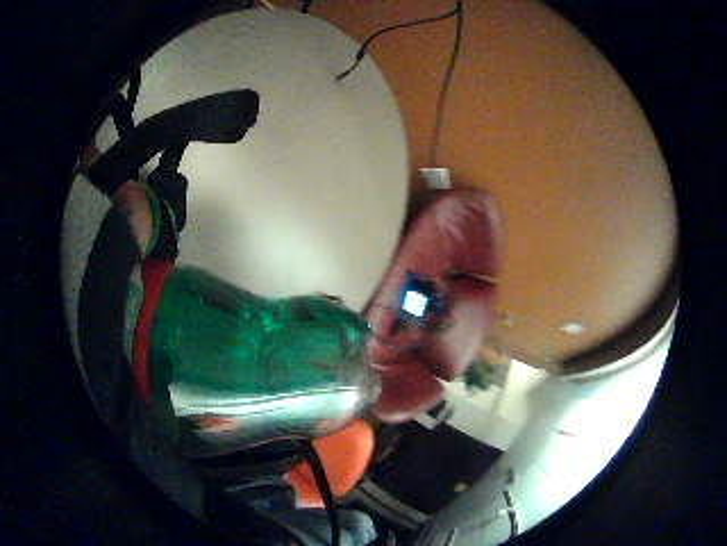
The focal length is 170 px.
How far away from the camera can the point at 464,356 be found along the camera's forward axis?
2.180ft

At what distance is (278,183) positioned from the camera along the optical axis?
0.284 metres
